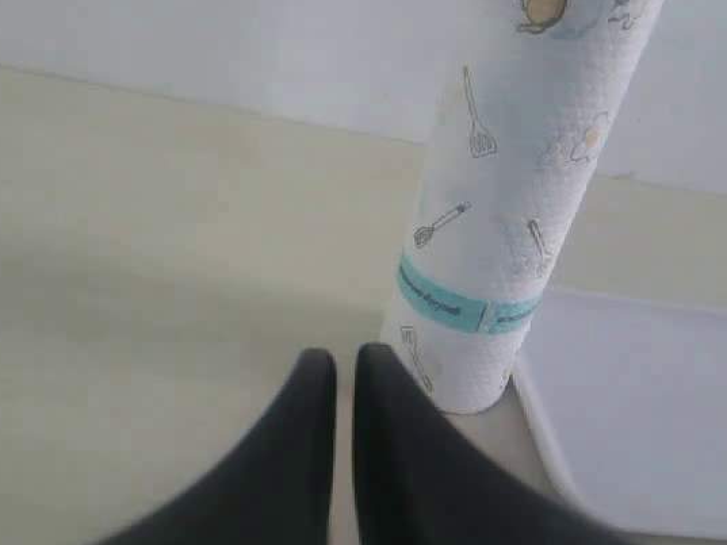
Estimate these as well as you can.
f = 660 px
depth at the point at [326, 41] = 0.63 m
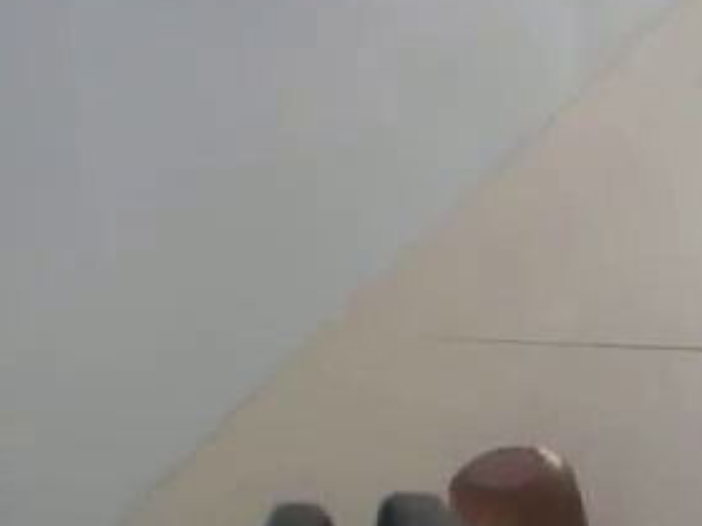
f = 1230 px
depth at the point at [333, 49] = 1.03 m
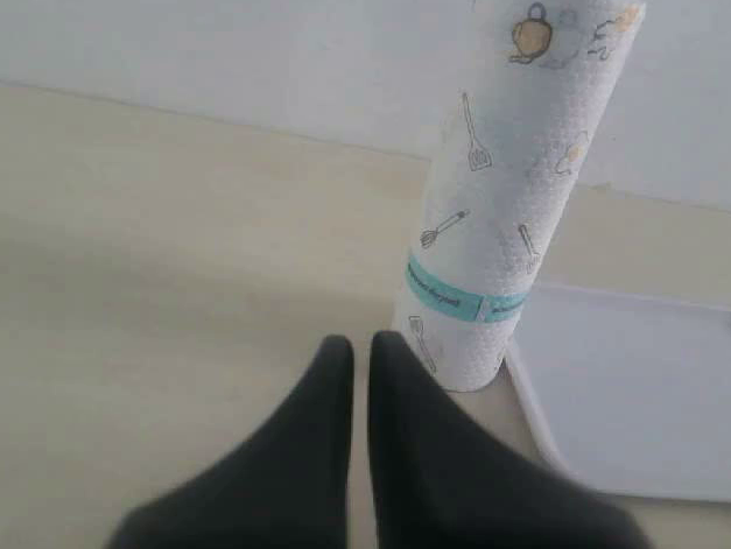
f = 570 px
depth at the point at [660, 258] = 0.59 m
